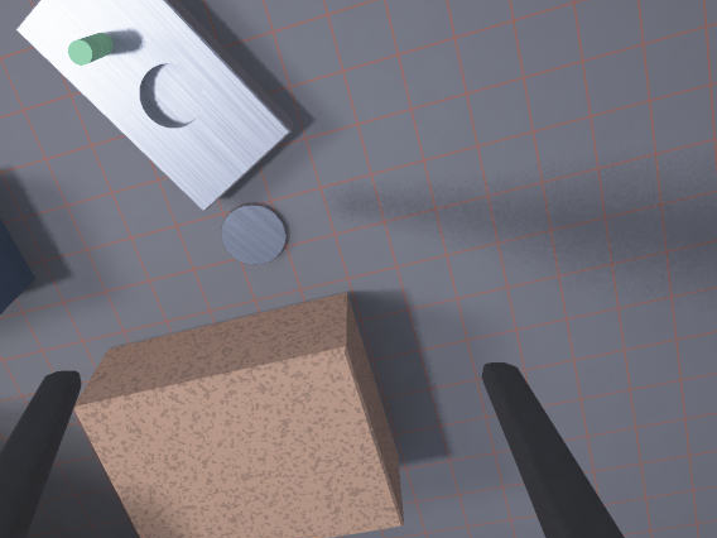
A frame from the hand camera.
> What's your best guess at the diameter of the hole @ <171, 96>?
17 millimetres
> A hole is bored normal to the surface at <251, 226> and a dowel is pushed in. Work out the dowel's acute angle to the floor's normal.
0 deg
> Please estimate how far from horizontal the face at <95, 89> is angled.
0 deg
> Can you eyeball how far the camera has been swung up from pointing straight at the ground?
26 deg
